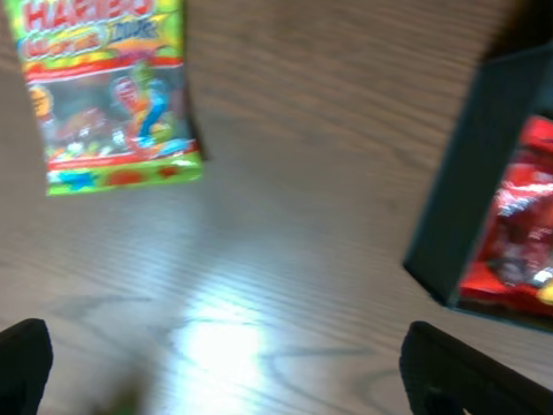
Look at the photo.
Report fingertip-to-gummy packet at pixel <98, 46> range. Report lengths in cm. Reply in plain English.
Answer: Around 27.0 centimetres to the gummy packet at pixel <98, 46>.
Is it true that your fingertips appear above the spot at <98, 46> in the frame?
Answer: No.
